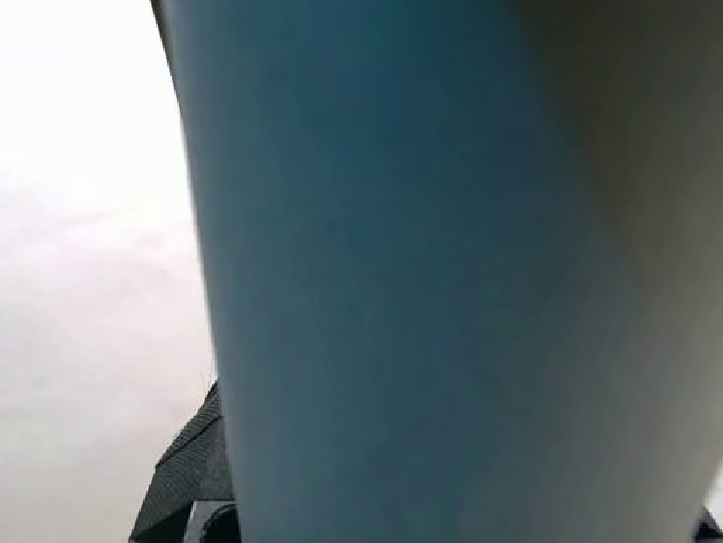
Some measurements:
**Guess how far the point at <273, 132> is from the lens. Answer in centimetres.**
3.9 cm.

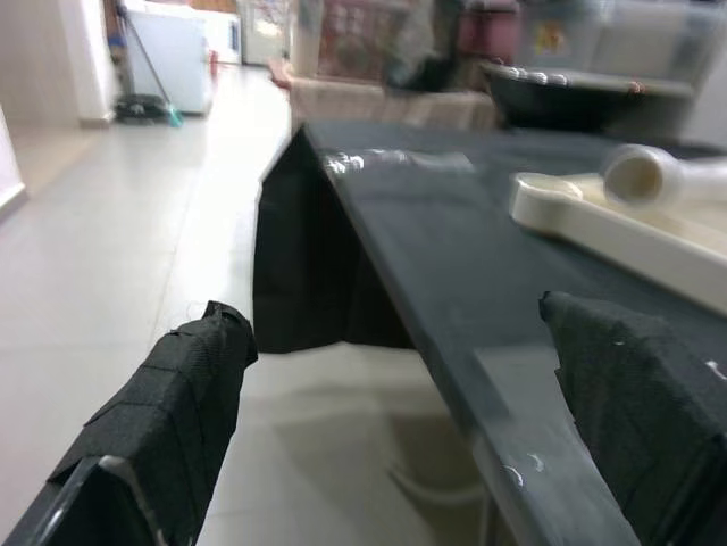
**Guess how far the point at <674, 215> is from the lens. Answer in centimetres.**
39.1 cm.

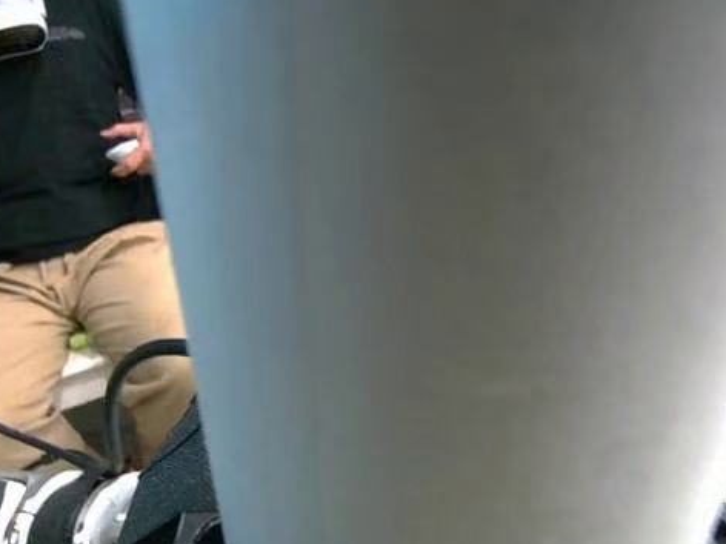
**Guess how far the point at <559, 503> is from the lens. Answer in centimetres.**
4.5 cm.

